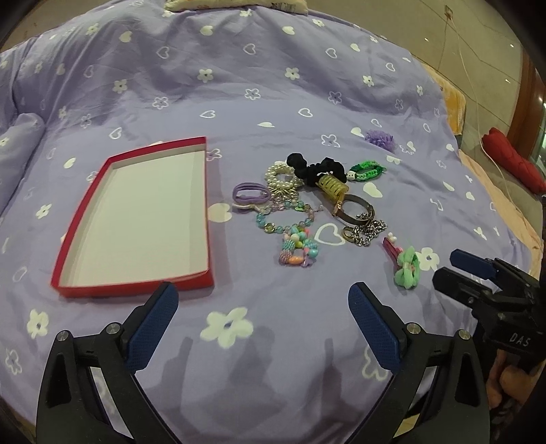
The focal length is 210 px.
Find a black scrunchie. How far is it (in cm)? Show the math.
Position in the image: (312, 167)
Endpoints: (292, 168), (346, 176)
Apparent size = √((346 - 292)² + (176 - 168)²) = 55 px
Physical size ≈ 7.7 cm
Distance from the camera = focal length · physical size / apparent size = 210 · 7.7 / 55 = 29.4 cm
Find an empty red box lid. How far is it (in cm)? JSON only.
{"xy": [136, 218], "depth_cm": 25.5}
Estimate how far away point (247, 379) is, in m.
0.119
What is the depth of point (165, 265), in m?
0.210
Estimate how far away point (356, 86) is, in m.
0.494
